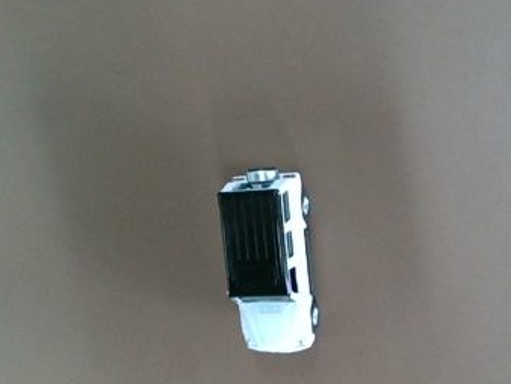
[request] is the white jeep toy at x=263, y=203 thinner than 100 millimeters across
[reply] Yes.
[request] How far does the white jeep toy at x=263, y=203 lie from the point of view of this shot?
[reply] 367 millimeters.
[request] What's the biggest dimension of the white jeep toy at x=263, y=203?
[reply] 127 millimeters.
